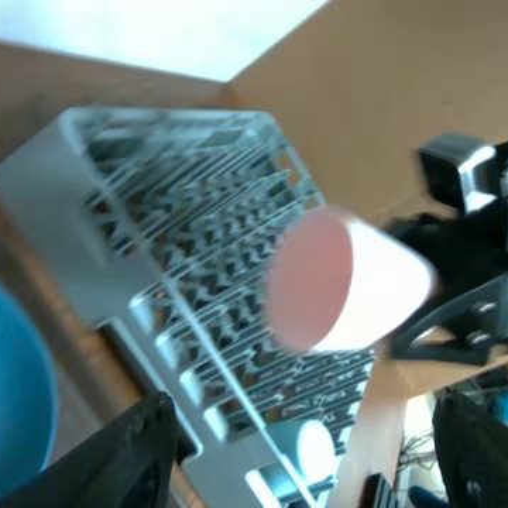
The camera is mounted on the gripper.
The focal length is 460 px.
**Find the true width of the cup @ x=349, y=281. (Unit: centimetres) Just the number.**
7.6

**What is the distance between the camera and the cup @ x=349, y=281 in centimetres? Just the number.**
21.8

